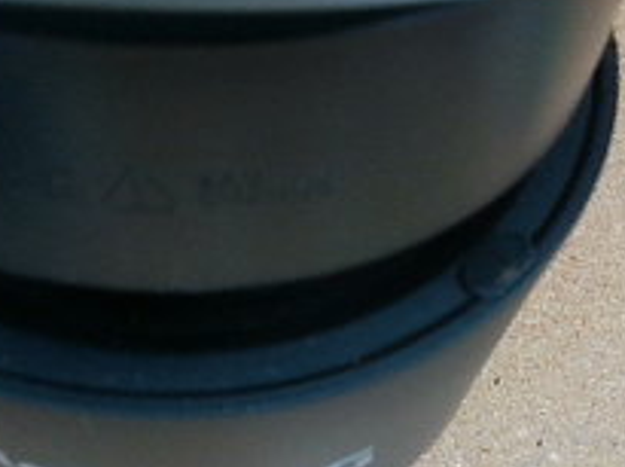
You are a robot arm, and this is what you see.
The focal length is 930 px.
**Question:** I want to know how far the surface at (245, 428) is from the camera. Report lengths in centimetres.
**Answer:** roughly 11.1 cm

**Question:** How much distance separates the camera from the surface at (565, 401)? Report lengths in centimetres.
**Answer:** roughly 38.9 cm

**Question:** the surface at (583, 285) or the surface at (147, 450) nearer to camera
**Answer:** the surface at (147, 450)

